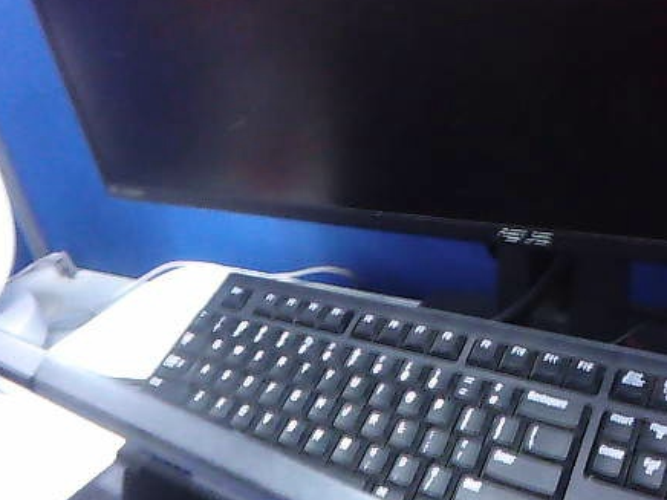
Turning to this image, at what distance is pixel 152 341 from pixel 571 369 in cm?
34.7

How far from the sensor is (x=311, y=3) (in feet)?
1.10

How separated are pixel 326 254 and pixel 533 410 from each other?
303 millimetres

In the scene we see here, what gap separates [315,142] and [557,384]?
0.18m

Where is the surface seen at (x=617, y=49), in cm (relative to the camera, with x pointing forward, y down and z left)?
(26.8, -7.8, -11.1)

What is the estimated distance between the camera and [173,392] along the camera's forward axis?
1.526 ft

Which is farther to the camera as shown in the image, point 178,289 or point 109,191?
point 178,289

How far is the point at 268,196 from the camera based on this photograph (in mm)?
425

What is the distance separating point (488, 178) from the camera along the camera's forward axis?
0.33 metres

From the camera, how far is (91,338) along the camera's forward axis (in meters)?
0.60

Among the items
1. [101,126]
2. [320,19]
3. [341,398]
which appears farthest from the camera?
[101,126]

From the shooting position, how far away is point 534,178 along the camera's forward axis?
317 millimetres

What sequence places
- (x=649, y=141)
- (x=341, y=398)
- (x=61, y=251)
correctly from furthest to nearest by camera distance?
(x=61, y=251) → (x=341, y=398) → (x=649, y=141)

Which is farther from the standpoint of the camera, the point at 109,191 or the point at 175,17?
the point at 109,191

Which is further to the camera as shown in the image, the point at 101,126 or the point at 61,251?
the point at 61,251

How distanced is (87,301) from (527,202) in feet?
2.06

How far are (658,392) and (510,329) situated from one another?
9.1cm

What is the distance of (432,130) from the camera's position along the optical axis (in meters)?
0.34

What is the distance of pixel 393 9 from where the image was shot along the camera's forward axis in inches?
12.34

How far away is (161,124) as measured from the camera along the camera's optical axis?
0.45m

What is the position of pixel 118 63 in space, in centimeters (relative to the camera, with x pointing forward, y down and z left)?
(43.6, -11.1, 12.8)

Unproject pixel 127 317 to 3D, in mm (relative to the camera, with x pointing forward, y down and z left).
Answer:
(622, 59, 178)

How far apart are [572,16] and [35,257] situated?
0.82 metres
